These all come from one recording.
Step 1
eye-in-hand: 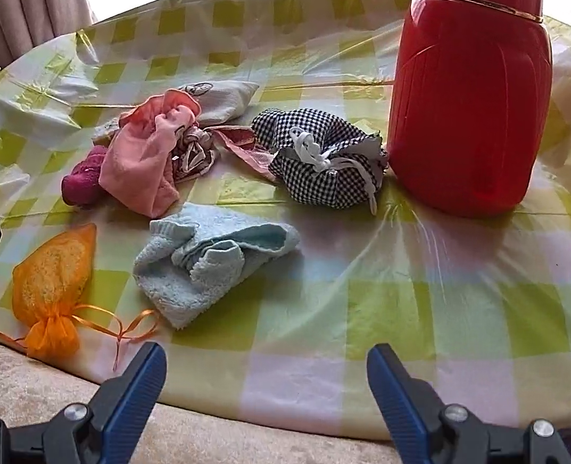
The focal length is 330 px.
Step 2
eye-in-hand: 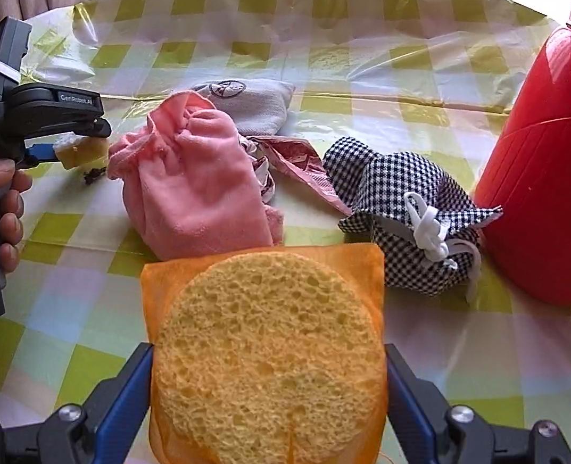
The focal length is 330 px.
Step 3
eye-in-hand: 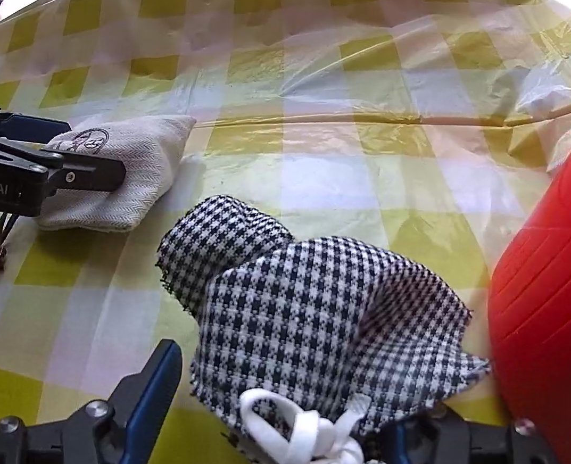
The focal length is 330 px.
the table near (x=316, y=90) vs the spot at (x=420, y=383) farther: The table near (x=316, y=90)
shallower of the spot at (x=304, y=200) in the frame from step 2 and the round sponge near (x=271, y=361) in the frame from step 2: The round sponge near (x=271, y=361) in the frame from step 2
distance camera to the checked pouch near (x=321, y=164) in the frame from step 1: 22.1 centimetres
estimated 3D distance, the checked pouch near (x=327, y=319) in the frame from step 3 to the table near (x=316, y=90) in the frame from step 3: 24.0 centimetres
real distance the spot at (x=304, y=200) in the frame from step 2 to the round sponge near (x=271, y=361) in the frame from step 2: 16.6 centimetres
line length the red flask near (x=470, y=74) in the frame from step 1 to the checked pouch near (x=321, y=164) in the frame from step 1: 12.0 centimetres
